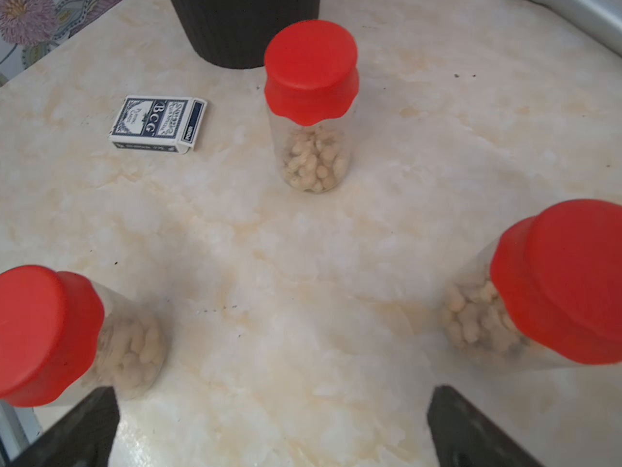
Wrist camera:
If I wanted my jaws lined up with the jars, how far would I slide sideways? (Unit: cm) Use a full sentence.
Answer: The lateral offset of the jars from the gripper fingertips is 13.8cm right.
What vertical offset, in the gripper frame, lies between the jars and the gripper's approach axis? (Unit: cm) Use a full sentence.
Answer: To bring the jaws onto the jars vertically in the wrist view, the gripper should travel 0.4cm up.
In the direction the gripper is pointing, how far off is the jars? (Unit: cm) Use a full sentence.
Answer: Only counting the approach direction, the jars is forward of the fingertip plane by 5.4cm.
